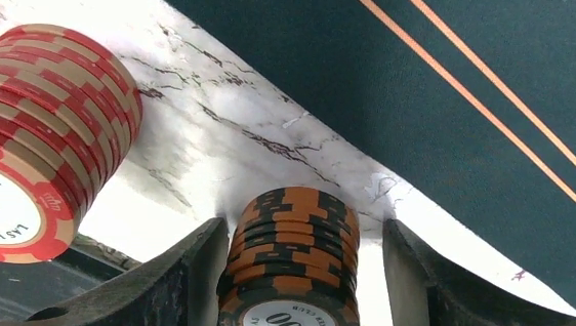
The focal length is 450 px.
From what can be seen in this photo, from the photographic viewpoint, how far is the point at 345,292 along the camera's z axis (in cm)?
11.8

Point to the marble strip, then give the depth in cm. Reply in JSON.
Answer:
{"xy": [223, 129], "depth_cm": 12.8}

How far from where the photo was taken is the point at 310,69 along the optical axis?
0.368 ft

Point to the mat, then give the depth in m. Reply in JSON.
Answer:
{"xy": [500, 47], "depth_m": 0.103}

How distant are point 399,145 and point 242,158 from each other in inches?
1.81

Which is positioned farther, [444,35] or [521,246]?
[521,246]

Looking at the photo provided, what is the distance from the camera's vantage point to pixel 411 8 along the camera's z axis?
0.326 feet

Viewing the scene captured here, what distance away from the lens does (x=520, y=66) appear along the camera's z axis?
4.13 inches

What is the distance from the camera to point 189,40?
0.366ft

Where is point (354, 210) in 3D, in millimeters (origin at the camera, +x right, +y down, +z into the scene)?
(22, 16, 143)

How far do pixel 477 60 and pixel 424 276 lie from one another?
54 mm

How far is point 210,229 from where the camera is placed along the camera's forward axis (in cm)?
13.6

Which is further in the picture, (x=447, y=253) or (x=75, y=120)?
(x=447, y=253)

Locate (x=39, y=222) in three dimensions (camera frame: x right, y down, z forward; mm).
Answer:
(-54, 13, 100)

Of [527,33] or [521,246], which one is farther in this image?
[521,246]

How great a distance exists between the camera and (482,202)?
13.4cm

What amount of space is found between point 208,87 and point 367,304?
0.359 feet

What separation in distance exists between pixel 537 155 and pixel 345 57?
6.2cm

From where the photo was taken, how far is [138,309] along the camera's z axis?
0.080 meters
